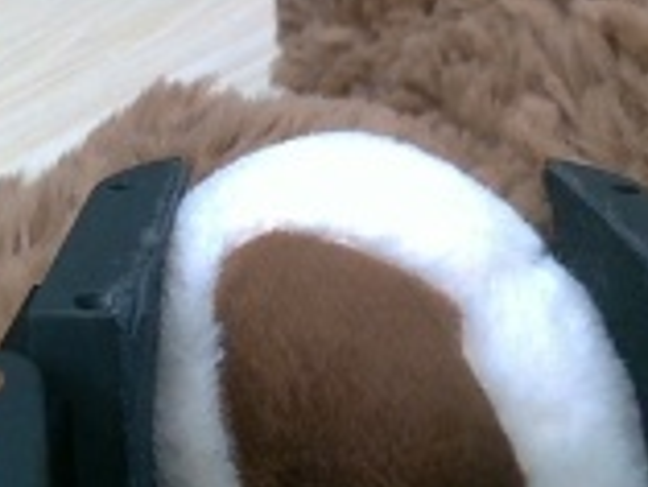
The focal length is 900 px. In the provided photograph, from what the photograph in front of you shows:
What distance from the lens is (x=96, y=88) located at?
0.294 meters

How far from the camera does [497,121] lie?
0.353ft

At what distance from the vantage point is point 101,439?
0.238ft

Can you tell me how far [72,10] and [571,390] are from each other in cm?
29.3

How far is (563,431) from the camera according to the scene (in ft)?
0.258

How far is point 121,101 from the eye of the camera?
287 mm

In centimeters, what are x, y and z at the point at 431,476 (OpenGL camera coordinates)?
(0.9, -1.9, -7.6)

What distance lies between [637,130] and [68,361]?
0.214 ft

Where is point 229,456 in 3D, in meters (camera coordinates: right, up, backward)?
(-0.009, -0.019, -0.081)

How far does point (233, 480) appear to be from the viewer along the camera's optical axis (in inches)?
3.20

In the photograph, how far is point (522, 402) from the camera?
0.079 m

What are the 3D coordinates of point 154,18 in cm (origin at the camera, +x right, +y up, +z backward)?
(-6.1, 8.1, -31.5)

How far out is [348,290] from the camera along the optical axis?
84 millimetres

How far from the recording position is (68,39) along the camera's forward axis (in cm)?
31.8
